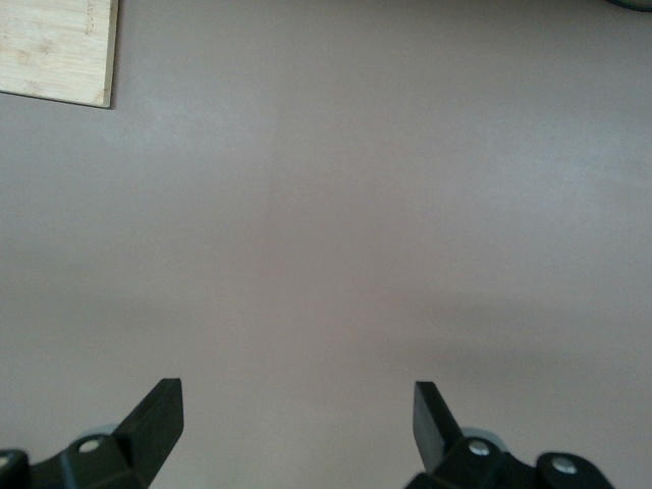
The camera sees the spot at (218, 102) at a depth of 54.3 centimeters.
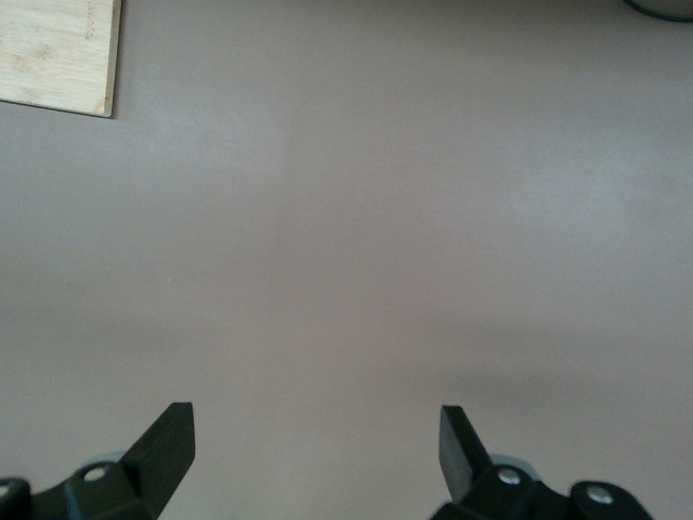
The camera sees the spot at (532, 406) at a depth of 59.1 centimeters.
